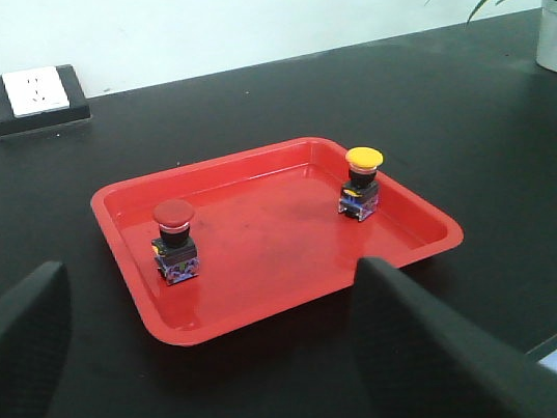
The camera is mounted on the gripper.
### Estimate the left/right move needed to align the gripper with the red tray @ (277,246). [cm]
right 7.3

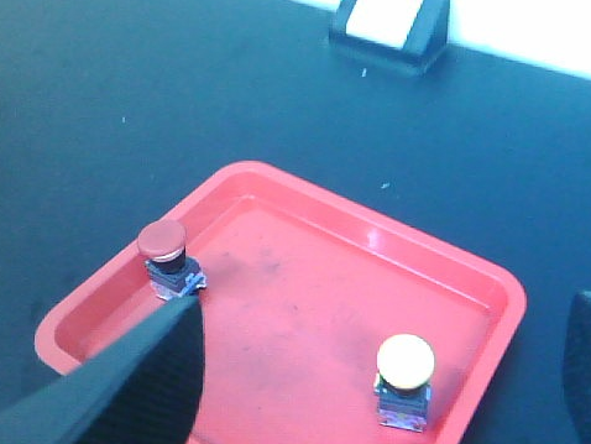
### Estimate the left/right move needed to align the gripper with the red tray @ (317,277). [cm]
left 5.9

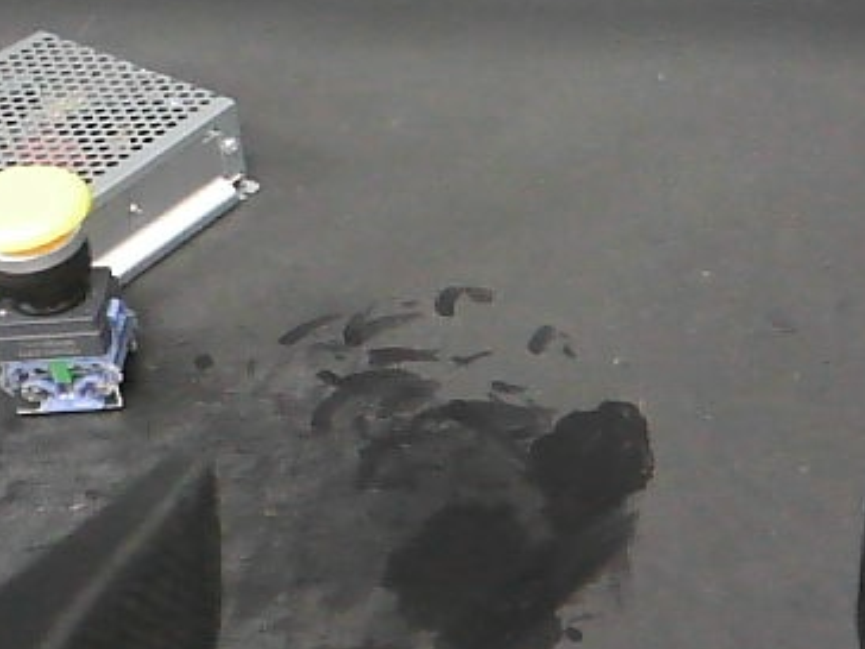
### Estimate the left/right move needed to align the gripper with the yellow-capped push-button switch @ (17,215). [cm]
left 14.8

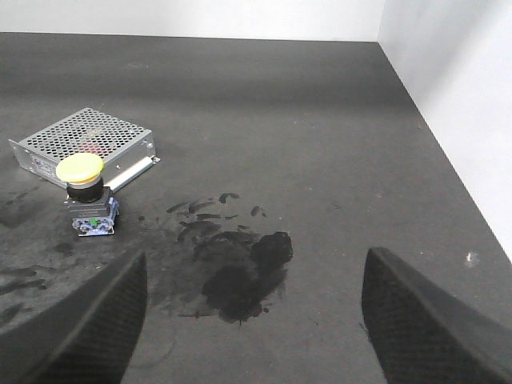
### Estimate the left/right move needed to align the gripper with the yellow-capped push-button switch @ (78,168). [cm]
left 14.9

